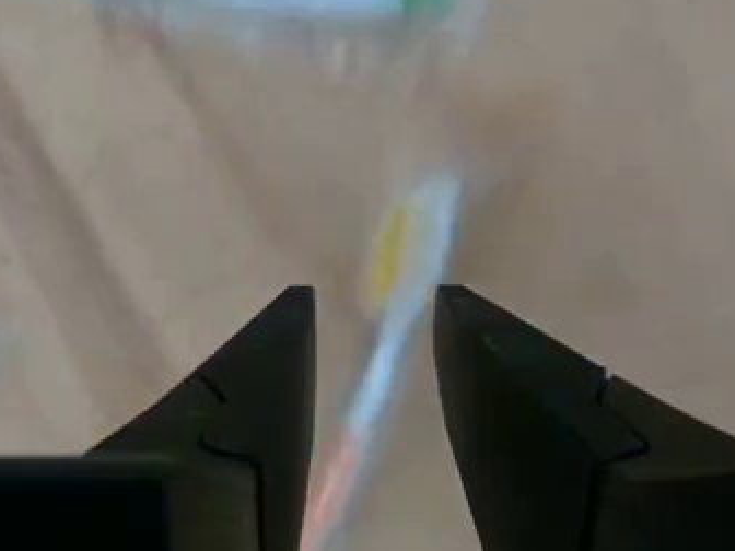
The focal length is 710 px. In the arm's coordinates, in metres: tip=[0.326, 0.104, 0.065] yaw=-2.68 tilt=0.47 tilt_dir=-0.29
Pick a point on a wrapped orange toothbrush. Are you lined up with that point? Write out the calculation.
Wrapped orange toothbrush: pixel (381, 340)
Spot straight below the gripper: (445, 256)
Error right in the picture ~ -0.016 m
Error up in the picture ~ -0.022 m
Picture right, in the arm's axes = (cos(yaw), sin(yaw)) = (cos(-2.68), sin(-2.68)) = (-0.895, -0.445)
Picture up, in the arm's axes = (-sin(yaw), cos(yaw)) = (0.445, -0.895)
Move = error right * picture right + error up * picture up = -0.016 * (-0.895, -0.445) + (-0.022) * (0.445, -0.895) = (0.005, 0.027) m
New position = tip + move = (0.326, 0.104) + (0.005, 0.027) = (0.331, 0.131) m
Length of the move = sqrt(0.005**2 + 0.027**2) = 0.027 m
Lined up (within 0.02 m)? 0.027 >= 0.02, so no
